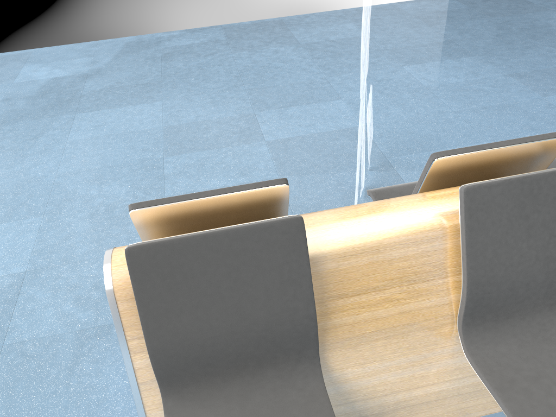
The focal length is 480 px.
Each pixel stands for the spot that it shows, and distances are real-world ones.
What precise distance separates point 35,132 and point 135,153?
102 centimetres

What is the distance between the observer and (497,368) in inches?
58.4

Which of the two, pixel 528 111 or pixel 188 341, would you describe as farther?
pixel 528 111

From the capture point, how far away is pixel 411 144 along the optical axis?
3.34 m

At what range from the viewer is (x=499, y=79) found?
162 inches

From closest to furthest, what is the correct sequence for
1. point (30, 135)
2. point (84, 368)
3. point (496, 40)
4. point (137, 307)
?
1. point (137, 307)
2. point (84, 368)
3. point (30, 135)
4. point (496, 40)

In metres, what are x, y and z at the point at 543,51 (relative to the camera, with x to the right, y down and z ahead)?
(2.50, -1.48, 4.53)

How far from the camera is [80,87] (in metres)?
4.59

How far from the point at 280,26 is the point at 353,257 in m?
4.84

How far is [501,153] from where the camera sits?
1.59 metres

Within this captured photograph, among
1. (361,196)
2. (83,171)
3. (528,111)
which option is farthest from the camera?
(528,111)

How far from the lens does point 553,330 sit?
62.2 inches

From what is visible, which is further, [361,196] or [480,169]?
[361,196]

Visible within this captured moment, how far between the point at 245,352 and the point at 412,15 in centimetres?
534

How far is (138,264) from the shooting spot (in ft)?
4.23

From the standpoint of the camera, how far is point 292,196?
2939 millimetres

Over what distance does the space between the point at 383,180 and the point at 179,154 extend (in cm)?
144

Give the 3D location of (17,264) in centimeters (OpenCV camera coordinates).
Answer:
(-141, 30, 261)

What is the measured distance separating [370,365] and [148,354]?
2.33 feet

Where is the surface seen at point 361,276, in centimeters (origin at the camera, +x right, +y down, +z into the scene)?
(26, 21, 148)

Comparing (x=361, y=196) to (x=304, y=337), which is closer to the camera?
(x=304, y=337)

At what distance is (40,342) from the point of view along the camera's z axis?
2172 millimetres

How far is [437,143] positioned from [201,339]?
2503 millimetres
